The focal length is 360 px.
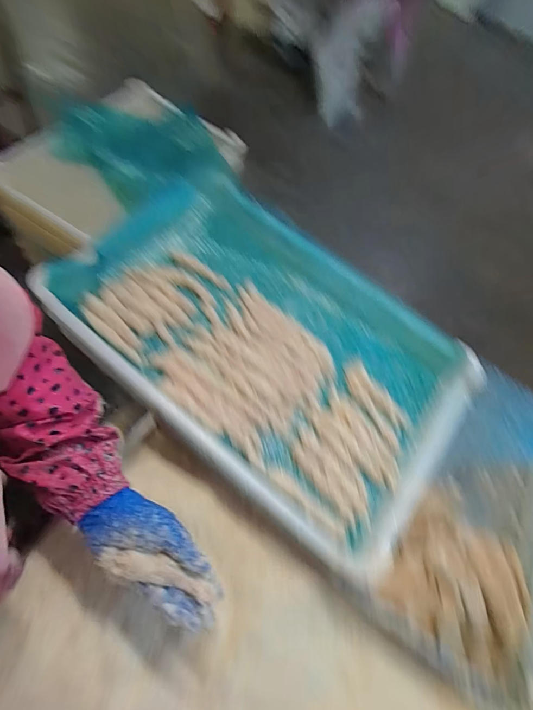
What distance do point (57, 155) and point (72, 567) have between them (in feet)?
3.662

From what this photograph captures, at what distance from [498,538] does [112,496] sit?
556mm

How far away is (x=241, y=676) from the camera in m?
0.405

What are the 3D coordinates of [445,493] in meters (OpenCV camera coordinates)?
(0.280, 0.216, 0.564)

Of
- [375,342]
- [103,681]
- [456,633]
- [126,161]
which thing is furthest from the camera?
[126,161]

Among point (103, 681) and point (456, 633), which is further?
point (456, 633)

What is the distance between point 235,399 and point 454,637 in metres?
0.397

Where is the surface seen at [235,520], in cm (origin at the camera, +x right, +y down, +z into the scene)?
(-4.0, 21.7, 47.4)

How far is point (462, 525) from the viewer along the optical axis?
21.69 inches

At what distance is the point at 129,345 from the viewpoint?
0.533m

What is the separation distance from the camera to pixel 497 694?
16.72 inches

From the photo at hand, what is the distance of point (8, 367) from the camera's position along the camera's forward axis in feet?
1.022

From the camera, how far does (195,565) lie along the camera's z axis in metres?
0.354

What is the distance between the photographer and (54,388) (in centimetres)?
35.2

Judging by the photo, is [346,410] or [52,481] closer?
[52,481]

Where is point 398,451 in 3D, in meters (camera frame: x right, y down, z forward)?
(0.194, 0.142, 0.532)

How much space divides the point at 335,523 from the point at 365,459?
9.8cm

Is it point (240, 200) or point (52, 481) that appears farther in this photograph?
point (240, 200)

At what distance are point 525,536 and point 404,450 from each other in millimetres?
249

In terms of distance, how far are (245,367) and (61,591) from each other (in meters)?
0.344

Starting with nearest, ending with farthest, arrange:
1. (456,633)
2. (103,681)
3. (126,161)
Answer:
(103,681), (456,633), (126,161)

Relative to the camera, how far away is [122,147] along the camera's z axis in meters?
1.052

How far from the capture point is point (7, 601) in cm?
37.4
